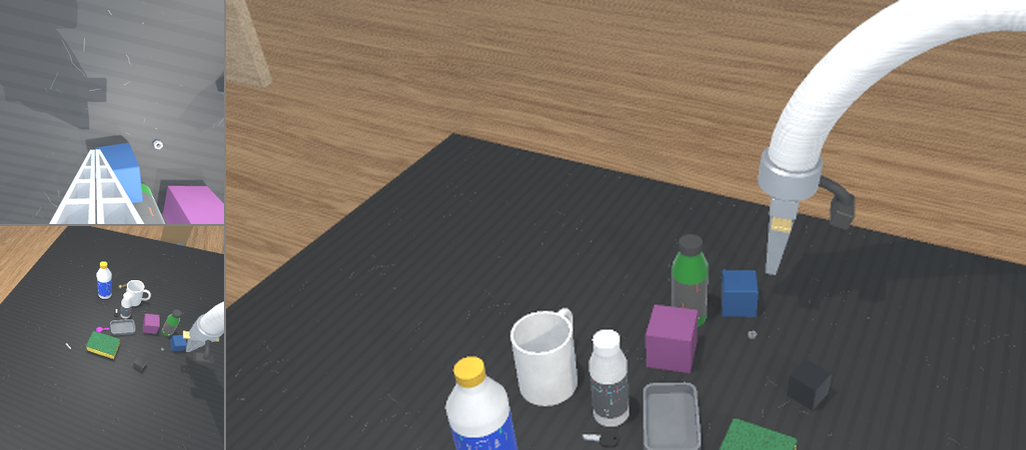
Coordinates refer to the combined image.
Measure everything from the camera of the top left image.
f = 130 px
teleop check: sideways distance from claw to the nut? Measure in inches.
right by 3.4 inches
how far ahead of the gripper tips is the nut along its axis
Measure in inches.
approximately 1.7 inches
